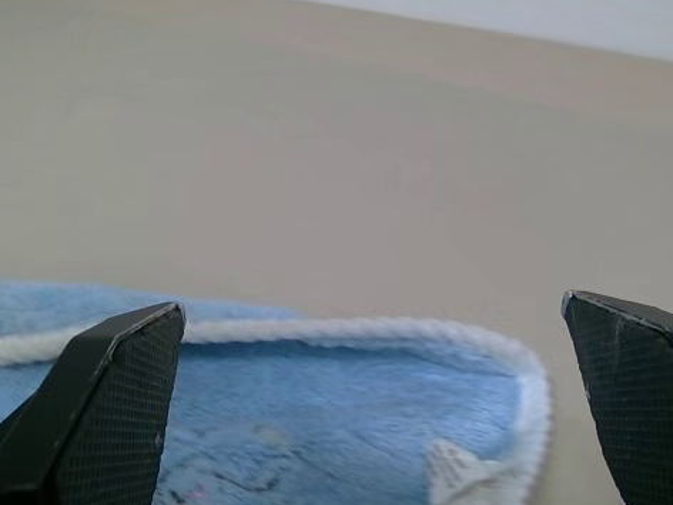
1. Can you tell how far point 283,417 is from the camera? No need to be exact.
159 millimetres.
2. I'd like to know which is nearer the camera: point 643,328 or the small white tag at 462,474.
Point 643,328.
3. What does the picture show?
It shows a gripper's two dark fingers over a fuzzy blue cloth with white trim on a beige surface.
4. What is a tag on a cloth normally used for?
It usually gives details such as the material and how to wash it.
5. How far is point 542,465 from me, looking through this camera? No need to be exact.
146 millimetres.
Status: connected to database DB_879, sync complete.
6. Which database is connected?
The connected database is DB_879.
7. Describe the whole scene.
A soft blue cloth with a white edge lies on a plain beige surface, with a white tag at its edge. Two dark, textured gripper fingers come into view from the left and right. A pale strip shows at the top right.
8. How far back from the lens is point 56,432? No need to be exact.
60 millimetres.
